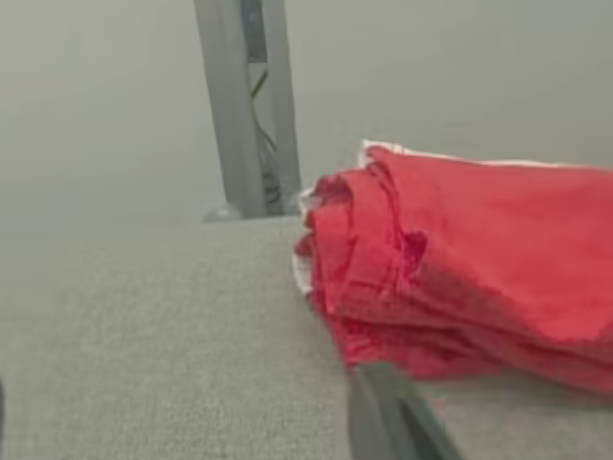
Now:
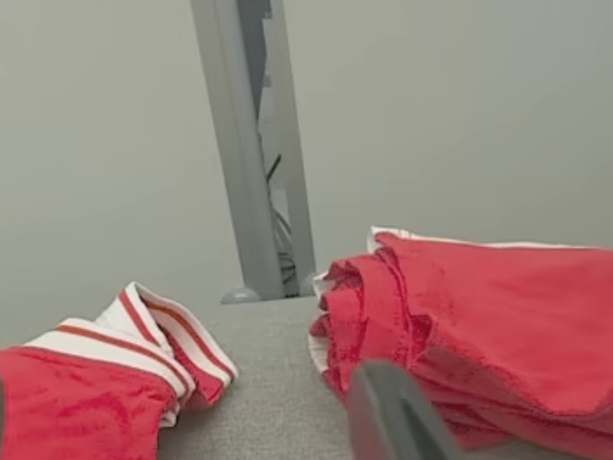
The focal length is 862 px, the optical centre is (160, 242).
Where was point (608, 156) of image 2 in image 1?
[603, 77]
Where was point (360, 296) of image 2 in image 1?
[349, 213]
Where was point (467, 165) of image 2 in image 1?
[457, 83]
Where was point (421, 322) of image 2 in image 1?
[414, 241]
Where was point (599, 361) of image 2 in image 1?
[602, 287]
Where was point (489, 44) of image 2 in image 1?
out of view
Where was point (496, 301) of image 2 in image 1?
[492, 222]
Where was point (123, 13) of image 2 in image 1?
out of view
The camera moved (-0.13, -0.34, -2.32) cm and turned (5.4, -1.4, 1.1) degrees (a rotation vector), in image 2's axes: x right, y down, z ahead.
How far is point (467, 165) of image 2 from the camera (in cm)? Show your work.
In image 1: (457, 83)
Lens distortion: small
With the camera's turn undone = (457, 83) rotated by (-5.4, 1.4, -1.1) degrees = (474, 159)
Disparity in x = 474 − 467 = 7 px, too small to triangulate
Depth by eye ≈ 71.2 cm
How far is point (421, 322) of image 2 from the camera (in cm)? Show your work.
In image 1: (414, 241)
Lens distortion: small
With the camera's turn undone = (414, 241) rotated by (-5.4, 1.4, -1.1) degrees = (439, 318)
Disparity in x = 439 − 421 = 18 px
Pixels from centre = 439 − 160 = 279 px
Depth = (focal length × move right − pixels from centre × move ahead) / disparity = (862 × (-0.13) − 279 × (-2.32)) / 18 = (-112.06 − (-647.28)) / 18 = 535.22 / 18 = 29.7 cm
